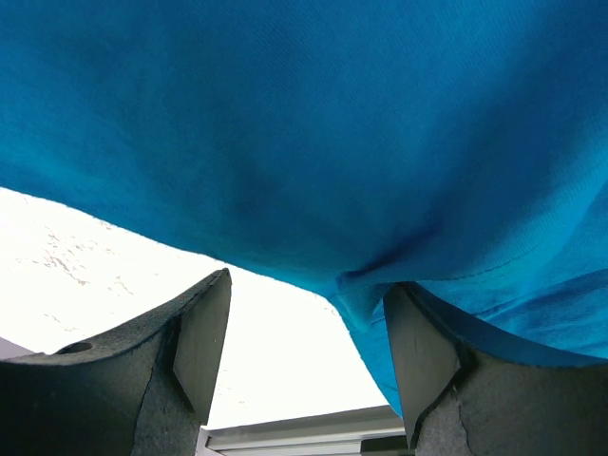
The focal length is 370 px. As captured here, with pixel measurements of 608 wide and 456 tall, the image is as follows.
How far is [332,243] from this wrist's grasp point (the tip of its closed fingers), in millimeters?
24

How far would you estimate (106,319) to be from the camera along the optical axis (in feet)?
0.77

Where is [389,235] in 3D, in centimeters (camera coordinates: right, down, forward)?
(2.8, 0.2, 12.7)

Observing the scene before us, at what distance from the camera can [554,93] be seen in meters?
0.09

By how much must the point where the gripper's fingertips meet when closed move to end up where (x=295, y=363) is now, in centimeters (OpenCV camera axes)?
(-0.7, 6.5, 8.2)

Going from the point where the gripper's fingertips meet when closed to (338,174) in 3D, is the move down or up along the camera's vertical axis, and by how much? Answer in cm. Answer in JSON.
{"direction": "up", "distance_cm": 3.6}

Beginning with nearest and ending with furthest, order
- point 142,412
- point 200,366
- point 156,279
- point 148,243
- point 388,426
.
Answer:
point 142,412
point 200,366
point 148,243
point 156,279
point 388,426

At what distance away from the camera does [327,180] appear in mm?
118

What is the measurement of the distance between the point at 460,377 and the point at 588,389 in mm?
30

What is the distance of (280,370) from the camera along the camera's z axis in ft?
0.79

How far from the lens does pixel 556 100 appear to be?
89mm

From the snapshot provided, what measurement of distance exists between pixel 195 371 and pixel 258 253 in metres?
0.05

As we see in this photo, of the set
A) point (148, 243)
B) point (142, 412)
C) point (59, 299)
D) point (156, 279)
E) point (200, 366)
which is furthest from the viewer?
point (59, 299)

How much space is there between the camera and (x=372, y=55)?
0.09 m

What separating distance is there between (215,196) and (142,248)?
2.74 inches

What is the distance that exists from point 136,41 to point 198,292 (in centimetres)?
7.1

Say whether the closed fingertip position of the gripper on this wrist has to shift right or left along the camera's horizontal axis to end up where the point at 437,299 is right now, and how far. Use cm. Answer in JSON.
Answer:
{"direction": "right", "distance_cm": 3.8}

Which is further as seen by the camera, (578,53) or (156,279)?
(156,279)

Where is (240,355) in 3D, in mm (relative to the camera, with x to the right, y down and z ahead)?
(-44, 81, 237)

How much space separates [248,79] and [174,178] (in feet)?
0.14

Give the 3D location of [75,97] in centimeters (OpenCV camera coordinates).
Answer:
(-6.8, -3.8, 10.7)

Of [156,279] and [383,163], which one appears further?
[156,279]

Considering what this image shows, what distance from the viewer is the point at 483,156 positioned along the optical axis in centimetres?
10.4

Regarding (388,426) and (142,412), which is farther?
(388,426)

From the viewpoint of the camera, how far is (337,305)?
156 millimetres

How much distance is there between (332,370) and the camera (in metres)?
0.23

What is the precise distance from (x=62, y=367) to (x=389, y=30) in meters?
0.09
